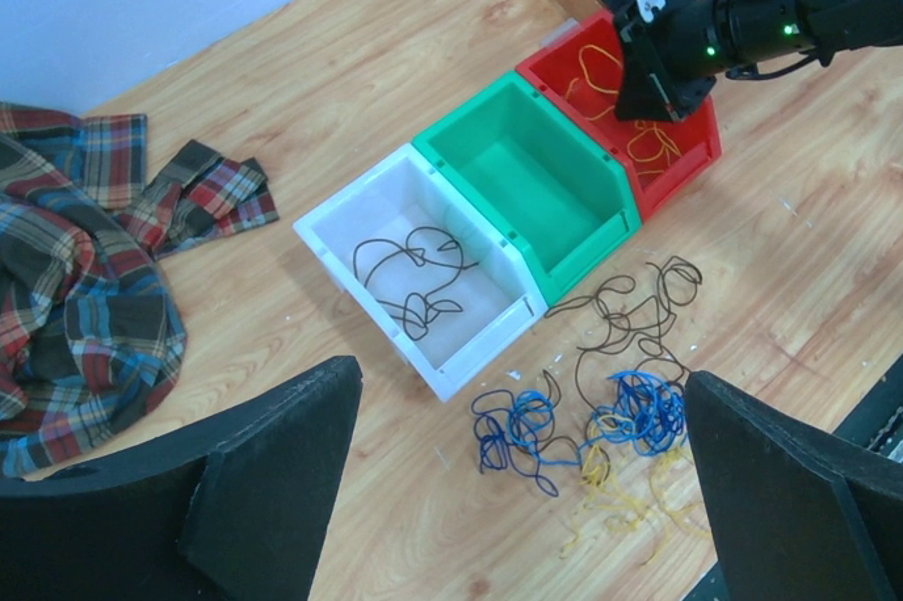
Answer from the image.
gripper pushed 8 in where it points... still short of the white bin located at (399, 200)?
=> yes
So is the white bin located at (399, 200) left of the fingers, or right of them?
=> left
